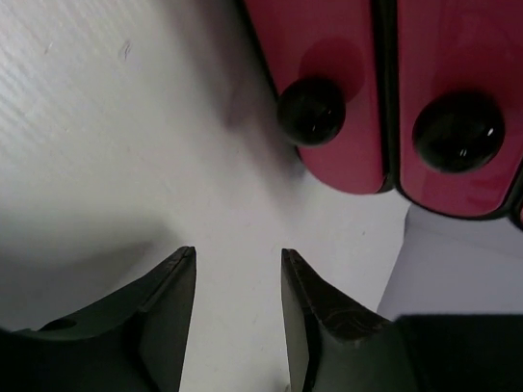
Is the pointing axis of your fingers within 4 centimetres of the black round knob seen at x=457, y=133?
Options: No | Yes
Answer:
No
How far forward until the jaws are level with the black round knob seen at x=457, y=133?
Options: 1.3 centimetres | 2.5 centimetres
Answer:
2.5 centimetres
